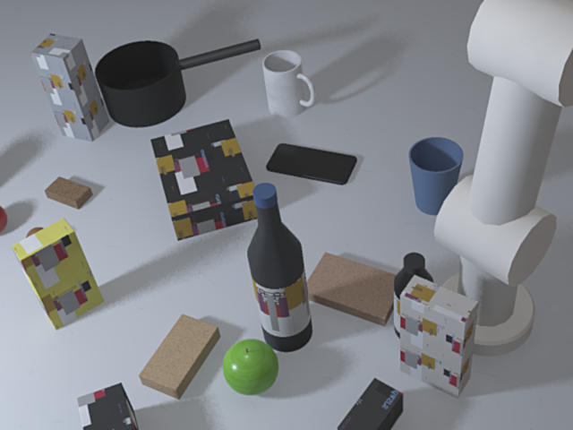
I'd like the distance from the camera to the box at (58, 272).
4 feet.
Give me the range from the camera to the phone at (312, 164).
5 feet.
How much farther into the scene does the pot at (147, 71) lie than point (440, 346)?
2 feet.
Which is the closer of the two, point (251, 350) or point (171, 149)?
Point (251, 350).
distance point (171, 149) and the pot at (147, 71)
1 foot.
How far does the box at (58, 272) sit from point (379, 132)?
2 feet.
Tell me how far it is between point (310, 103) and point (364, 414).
2 feet.
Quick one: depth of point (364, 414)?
3 feet.
